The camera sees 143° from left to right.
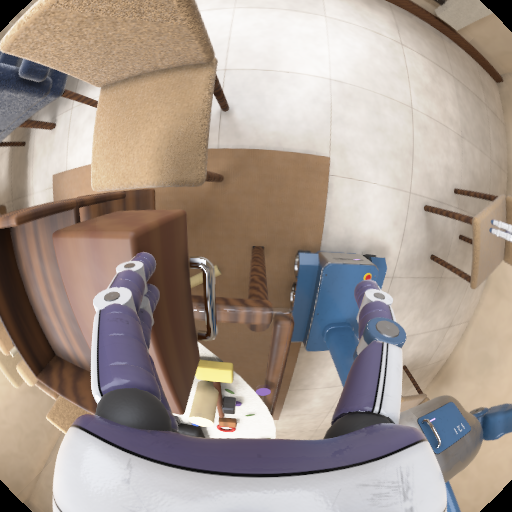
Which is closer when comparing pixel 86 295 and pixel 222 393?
pixel 86 295

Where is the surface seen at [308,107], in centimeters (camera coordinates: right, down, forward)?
(28.3, -80.1, 87.8)

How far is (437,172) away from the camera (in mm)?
948

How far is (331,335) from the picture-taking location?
936mm

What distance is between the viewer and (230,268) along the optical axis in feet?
3.880

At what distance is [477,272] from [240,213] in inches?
57.11

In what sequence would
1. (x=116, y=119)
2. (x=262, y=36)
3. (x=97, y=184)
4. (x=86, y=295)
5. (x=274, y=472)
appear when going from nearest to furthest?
(x=274, y=472) → (x=86, y=295) → (x=116, y=119) → (x=97, y=184) → (x=262, y=36)

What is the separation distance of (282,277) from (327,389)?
1.378 meters

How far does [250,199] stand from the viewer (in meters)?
1.049

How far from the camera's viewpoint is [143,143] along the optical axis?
520 millimetres

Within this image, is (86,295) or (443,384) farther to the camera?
(443,384)

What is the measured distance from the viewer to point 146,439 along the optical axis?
0.022m

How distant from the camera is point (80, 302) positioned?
144 mm

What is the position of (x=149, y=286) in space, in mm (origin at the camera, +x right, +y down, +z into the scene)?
(-72, 21, 124)

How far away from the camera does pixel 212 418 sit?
0.407 meters

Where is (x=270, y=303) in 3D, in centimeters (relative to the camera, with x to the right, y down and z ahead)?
(3.4, 11.1, 47.1)

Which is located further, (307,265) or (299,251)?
(299,251)

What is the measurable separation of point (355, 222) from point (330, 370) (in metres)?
1.279

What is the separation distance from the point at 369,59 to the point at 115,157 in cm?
151.4

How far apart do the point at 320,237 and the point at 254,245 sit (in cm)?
37.6

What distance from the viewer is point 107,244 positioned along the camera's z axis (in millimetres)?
124

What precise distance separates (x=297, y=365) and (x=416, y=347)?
130.1 cm

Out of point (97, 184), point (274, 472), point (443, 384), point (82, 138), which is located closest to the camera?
point (274, 472)
